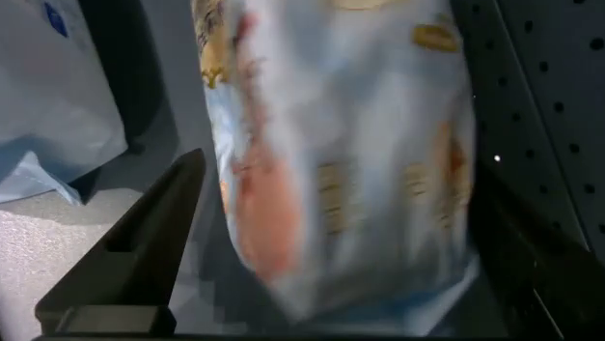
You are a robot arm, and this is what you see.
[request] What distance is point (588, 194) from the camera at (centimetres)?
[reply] roughly 18.7 centimetres
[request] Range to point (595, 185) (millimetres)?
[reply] roughly 183 millimetres
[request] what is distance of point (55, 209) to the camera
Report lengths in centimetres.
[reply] roughly 13.9 centimetres
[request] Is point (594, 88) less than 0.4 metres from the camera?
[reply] yes
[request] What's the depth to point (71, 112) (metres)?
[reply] roughly 0.111 metres
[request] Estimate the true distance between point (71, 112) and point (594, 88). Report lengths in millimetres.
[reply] roughly 250 millimetres
